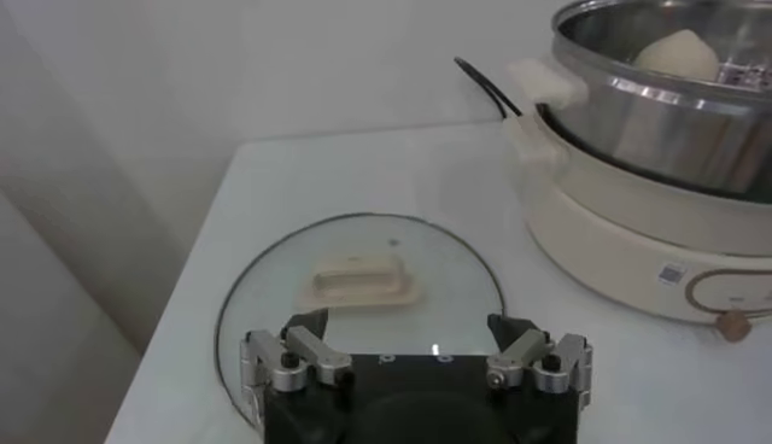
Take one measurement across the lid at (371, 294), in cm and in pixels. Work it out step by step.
Actual size: about 28.2 cm
Endpoints: (216, 332), (487, 267)
Size in pixels = sqrt((487 - 216)^2 + (332 - 267)^2) = 279 px
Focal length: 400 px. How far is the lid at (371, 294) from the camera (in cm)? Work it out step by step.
Depth = focal length * actual size / size in pixels = 400 * 28.2 / 279 = 40.4 cm
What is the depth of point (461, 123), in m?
0.673
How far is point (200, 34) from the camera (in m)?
0.549
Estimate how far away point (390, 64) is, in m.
0.598
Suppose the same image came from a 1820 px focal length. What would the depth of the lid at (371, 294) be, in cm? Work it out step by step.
Depth = focal length * actual size / size in pixels = 1820 * 28.2 / 279 = 184.0 cm
